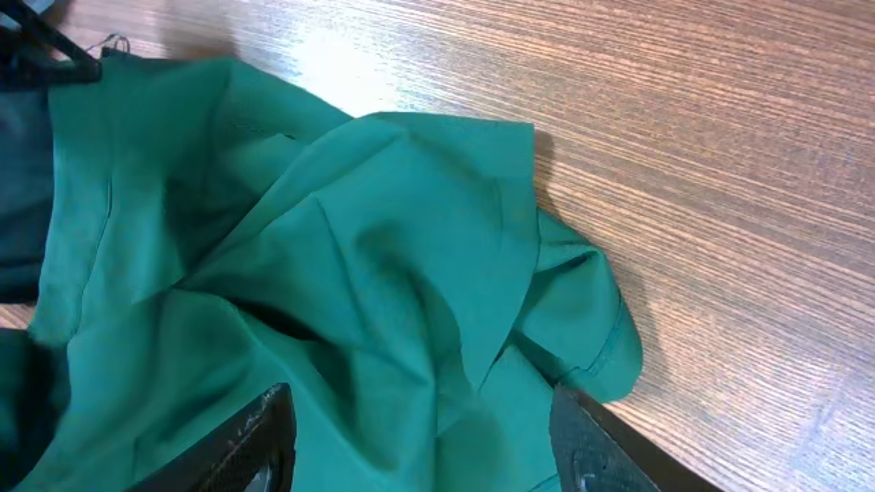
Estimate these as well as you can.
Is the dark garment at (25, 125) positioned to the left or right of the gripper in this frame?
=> For the dark garment at (25, 125), it's left.
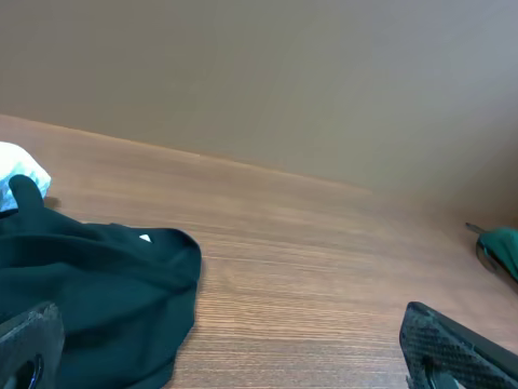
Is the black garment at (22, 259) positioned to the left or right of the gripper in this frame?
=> For the black garment at (22, 259), it's left.
